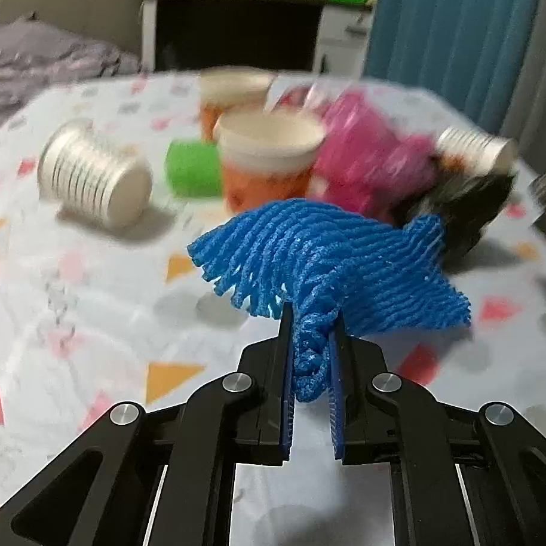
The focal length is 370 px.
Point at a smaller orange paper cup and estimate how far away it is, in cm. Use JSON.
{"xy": [267, 150], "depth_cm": 20.7}
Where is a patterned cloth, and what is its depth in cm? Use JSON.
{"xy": [71, 322], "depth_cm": 17.5}
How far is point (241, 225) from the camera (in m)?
0.159
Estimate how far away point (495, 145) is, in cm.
35.4
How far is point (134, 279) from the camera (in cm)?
21.2
